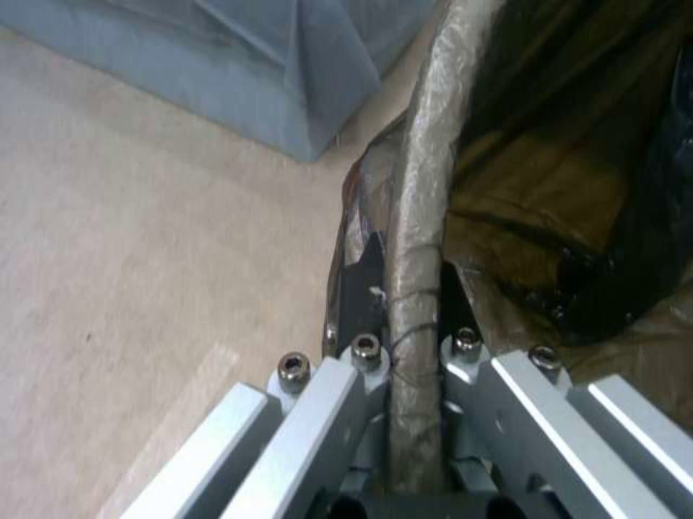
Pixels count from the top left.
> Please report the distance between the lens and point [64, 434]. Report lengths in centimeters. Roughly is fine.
48 centimeters.
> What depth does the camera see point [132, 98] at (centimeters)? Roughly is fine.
92 centimeters.
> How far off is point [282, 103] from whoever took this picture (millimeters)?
674 millimeters.
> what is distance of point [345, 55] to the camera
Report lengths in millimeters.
580 millimeters.
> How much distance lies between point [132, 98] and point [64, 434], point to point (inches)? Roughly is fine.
27 inches.
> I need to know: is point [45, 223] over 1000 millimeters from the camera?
No.
